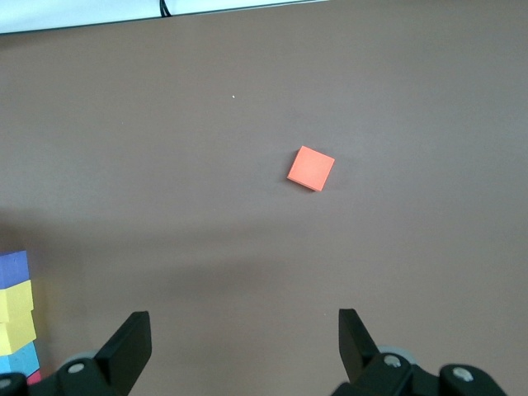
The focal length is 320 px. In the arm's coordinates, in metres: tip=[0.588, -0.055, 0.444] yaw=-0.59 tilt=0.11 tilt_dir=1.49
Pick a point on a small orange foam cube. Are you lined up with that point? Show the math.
Small orange foam cube: pixel (312, 165)
Where the gripper would land: (270, 225)
Error right in the picture ≈ 0.075 m
Error up in the picture ≈ 0.108 m
Picture right, in the arm's axes = (cos(yaw), sin(yaw)) = (cos(-0.59), sin(-0.59)) = (0.831, -0.556)
Picture up, in the arm's axes = (-sin(yaw), cos(yaw)) = (0.556, 0.831)
Move = error right × picture right + error up × picture up = 0.075 × (0.831, -0.556) + 0.108 × (0.556, 0.831) = (0.122, 0.048) m
Target = tip + move = (0.588, -0.055) + (0.122, 0.048) = (0.710, -0.007) m
Distance to move = √(0.122² + 0.048²) = 0.131 m
Lined up (within 0.02 m)? 0.131 ≥ 0.02, so no
